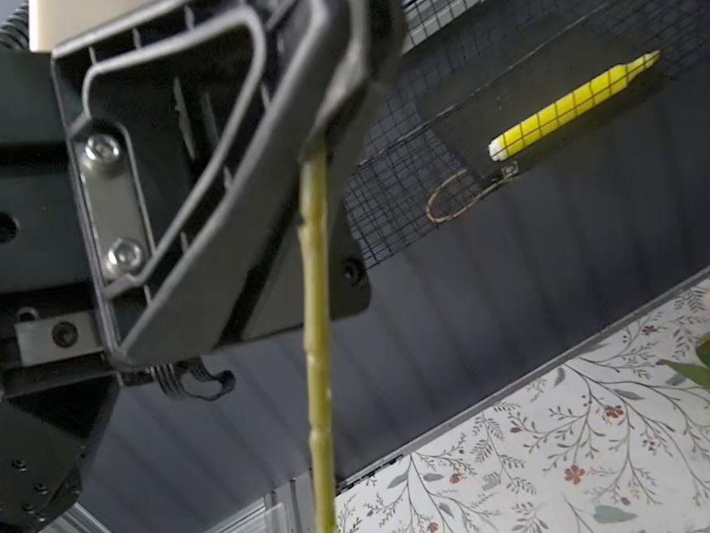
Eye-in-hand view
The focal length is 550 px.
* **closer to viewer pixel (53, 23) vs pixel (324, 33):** Pixel (324, 33)
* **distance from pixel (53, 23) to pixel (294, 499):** 24.4 inches
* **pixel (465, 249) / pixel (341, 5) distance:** 22.1 inches
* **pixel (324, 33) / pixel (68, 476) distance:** 8.3 inches
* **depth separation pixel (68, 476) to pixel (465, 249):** 16.0 inches
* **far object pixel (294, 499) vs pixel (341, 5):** Pixel (294, 499)
